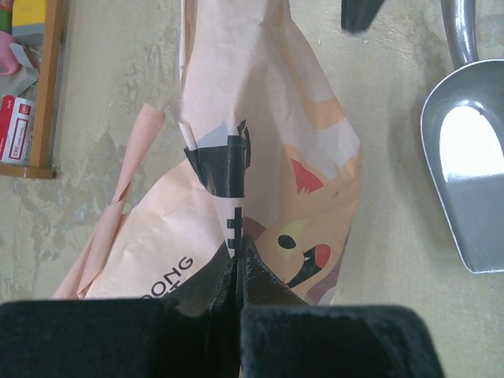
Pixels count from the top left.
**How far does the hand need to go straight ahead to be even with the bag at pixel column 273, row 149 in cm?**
2 centimetres.

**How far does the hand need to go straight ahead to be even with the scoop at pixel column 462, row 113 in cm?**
12 centimetres.

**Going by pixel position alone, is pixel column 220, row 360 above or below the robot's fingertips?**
Below.

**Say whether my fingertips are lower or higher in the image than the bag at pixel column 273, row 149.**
Lower.

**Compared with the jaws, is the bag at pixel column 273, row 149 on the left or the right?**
Right.

